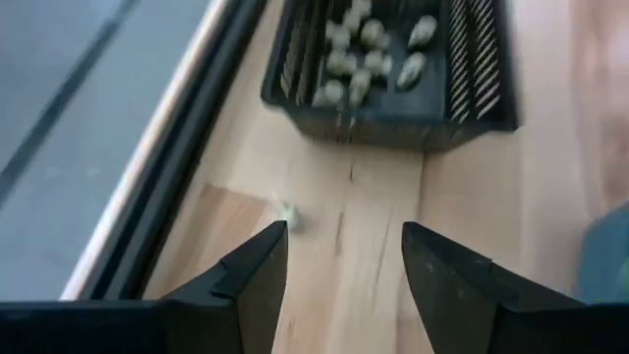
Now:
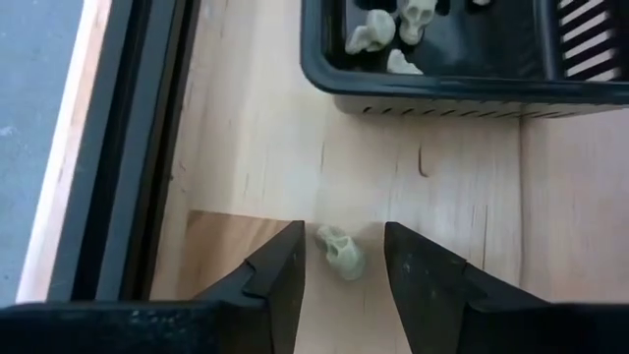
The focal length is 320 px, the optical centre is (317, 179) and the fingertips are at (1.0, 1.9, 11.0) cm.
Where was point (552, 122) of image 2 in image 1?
[447, 158]
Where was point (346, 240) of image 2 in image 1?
[294, 212]
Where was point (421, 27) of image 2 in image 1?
[360, 93]
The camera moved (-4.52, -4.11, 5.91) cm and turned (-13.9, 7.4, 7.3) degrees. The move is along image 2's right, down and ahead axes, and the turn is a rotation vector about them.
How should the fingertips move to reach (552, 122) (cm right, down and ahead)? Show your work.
In image 1: (447, 158)
Lens distortion: small
With the camera's turn undone = (447, 158) rotated by (13.9, -7.4, -7.3) degrees = (398, 66)
Parallax in x = 398 − 552 = -154 px
Pixels from centre = 398 − 317 = 81 px
Depth = (focal length × move right − pixels from centre × move ahead) ÷ parallax = (320 × (-4.52) − 81 × 5.91) ÷ (-154) = (-1446.4 − 478.71) ÷ (-154) = -1925.11 ÷ (-154) = 12.5 cm
Right of the camera = (x − centre x) × depth ÷ focal length = (552 − 317) × 12.5 ÷ 320 = 9.2 cm
Down from the camera = (y − centre y) × depth ÷ focal length = (122 − 179) × 12.5 ÷ 320 = -2.2 cm
Offset = (right, down, depth) − fingertips = (9.2, -2.2, 12.5) − (1.0, 1.9, 11.0) = (8.2, -4.1, 1.5) cm
Between the fingers? no
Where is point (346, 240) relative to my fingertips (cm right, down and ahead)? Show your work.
In image 1: (294, 212)
Lens distortion: small
With the camera's turn undone = (294, 212) rotated by (13.9, -7.4, -7.3) degrees = (251, 139)
Parallax in y = 139 − 240 = -101 px
Pixels from centre = 139 − 179 = -40 px
Depth = (focal length × move down − pixels from centre × move ahead) ÷ parallax = (320 × (-4.11) − (-40) × 5.91) ÷ (-101) = (-1315.2 − (-236.4)) ÷ (-101) = -1078.8 ÷ (-101) = 10.7 cm
Right of the camera = (x − centre x) × depth ÷ focal length = (346 − 317) × 10.7 ÷ 320 = 1.0 cm
Down from the camera = (y − centre y) × depth ÷ focal length = (240 − 179) × 10.7 ÷ 320 = 2.0 cm
Offset = (right, down, depth) − fingertips = (1.0, 2.0, 10.7) − (1.0, 1.9, 11.0) = (0.0, 0.1, -0.3) cm
Between the fingers? yes
